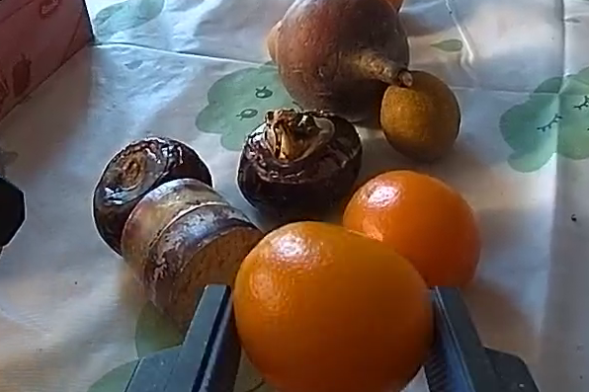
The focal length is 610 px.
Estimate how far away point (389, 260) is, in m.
0.10
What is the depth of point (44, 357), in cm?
14.0
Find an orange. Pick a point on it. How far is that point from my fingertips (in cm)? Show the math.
Where the fingertips would meet: at (331, 311), depth ≈ 12.9 cm
Orange: at (332, 308), depth ≈ 9.6 cm
Ahead = object depth - fingertip depth = 9.6 - 12.9 = -3.3 cm
Right of the fingertips ≈ 0.0 cm
Down from the fingertips ≈ -1.0 cm
Distance = √(ahead² + right² + down²) = √((-3.3)² + 0.0² + (-1.0)²) = 3.4 cm
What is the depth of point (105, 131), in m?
0.23
